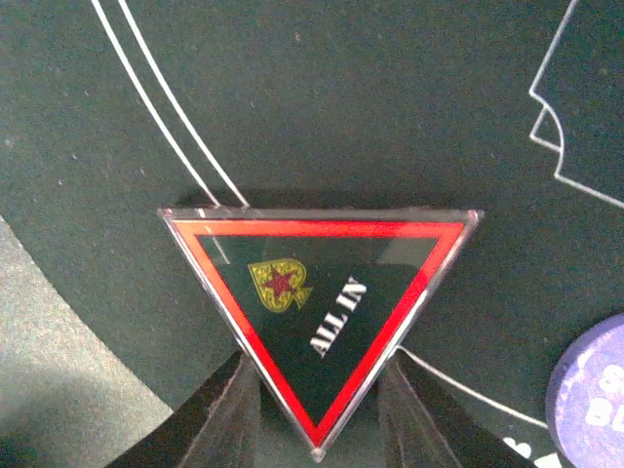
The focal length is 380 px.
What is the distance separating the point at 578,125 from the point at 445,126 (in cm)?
3.0

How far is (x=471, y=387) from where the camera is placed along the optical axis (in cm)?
9.5

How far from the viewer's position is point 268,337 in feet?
0.283

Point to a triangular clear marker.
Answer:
(317, 312)

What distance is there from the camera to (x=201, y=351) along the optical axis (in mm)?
95

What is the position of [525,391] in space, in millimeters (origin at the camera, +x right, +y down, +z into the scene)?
(55, 39, 95)

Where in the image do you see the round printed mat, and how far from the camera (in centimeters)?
(390,88), 8.4 centimeters

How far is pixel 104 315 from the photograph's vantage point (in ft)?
0.308

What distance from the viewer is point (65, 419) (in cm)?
10.1

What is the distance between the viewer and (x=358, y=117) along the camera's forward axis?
0.085m

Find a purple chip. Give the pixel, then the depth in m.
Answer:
(590, 390), 0.091 m

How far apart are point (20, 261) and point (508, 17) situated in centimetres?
12.6

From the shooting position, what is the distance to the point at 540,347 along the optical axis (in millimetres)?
93

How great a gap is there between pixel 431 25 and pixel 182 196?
6.7 centimetres

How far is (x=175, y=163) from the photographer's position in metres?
0.087

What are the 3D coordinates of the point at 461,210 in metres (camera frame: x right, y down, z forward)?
(0.035, -0.006, 0.088)

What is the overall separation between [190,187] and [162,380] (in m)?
0.050
